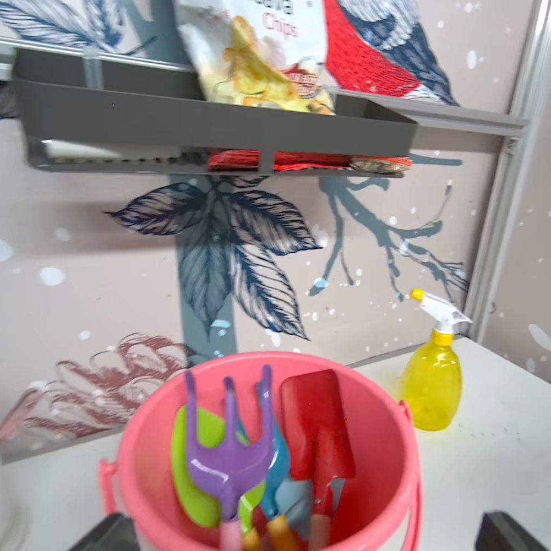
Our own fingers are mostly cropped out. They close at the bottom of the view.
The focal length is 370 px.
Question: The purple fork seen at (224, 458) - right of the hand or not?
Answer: Nope

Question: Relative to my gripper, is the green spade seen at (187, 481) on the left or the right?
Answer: left

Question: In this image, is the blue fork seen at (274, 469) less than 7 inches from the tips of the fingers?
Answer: Nope

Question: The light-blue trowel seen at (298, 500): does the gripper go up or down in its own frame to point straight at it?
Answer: down

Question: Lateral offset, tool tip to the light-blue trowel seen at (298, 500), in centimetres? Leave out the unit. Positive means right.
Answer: -1.0

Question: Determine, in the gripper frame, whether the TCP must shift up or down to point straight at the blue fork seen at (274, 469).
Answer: down

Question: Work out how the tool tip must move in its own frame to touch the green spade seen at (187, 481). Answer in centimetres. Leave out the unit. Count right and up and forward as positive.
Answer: (-10.1, -16.7, 15.6)

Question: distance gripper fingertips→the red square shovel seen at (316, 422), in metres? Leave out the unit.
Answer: 0.265

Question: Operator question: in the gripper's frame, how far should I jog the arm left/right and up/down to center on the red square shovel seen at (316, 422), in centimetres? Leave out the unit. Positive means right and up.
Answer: (0.8, -15.7)

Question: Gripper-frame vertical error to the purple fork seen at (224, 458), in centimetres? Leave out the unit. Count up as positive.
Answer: -14.6

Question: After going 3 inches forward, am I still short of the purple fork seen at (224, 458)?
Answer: Yep

